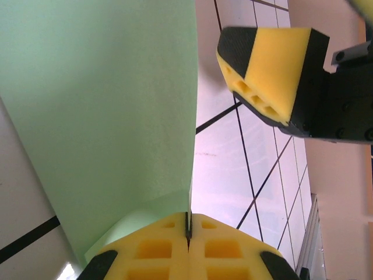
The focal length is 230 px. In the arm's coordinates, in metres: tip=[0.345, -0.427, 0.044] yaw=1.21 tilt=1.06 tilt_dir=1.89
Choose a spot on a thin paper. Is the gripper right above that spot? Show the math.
Thin paper: pixel (105, 105)
Going straight down, the gripper lands at: (135, 216)
Offset right in the image ≈ -0.021 m
Offset up in the image ≈ 0.050 m
Image right, in the arm's axes = (cos(yaw), sin(yaw)) = (cos(1.21), sin(1.21)) = (0.353, 0.936)
Image up, in the arm's axes = (-sin(yaw), cos(yaw)) = (-0.936, 0.353)
Move = offset right × image right + offset up × image up = -0.021 × (0.353, 0.936) + 0.050 × (-0.936, 0.353) = (-0.054, -0.002) m
New position = tip + move = (0.345, -0.427) + (-0.054, -0.002) = (0.291, -0.429) m
Length of the move = √((-0.054)² + (-0.002)²) = 0.054 m
Lined up (within 0.02 m)? 0.054 ≥ 0.02, so no
